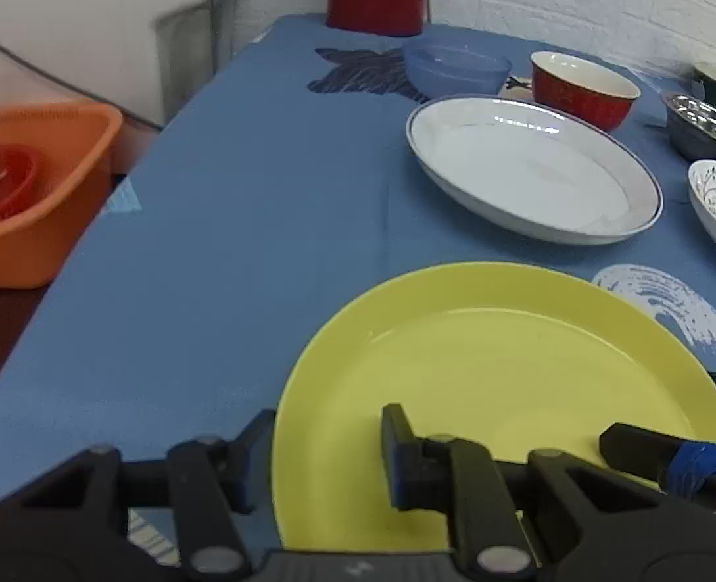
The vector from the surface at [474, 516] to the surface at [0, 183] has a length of 25.3 inches.
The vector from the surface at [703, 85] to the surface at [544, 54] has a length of 16.3 inches.
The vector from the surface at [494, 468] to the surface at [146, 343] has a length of 6.4 inches.
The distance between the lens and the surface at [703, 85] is 22.8 inches.
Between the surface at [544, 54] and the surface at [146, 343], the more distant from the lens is the surface at [544, 54].
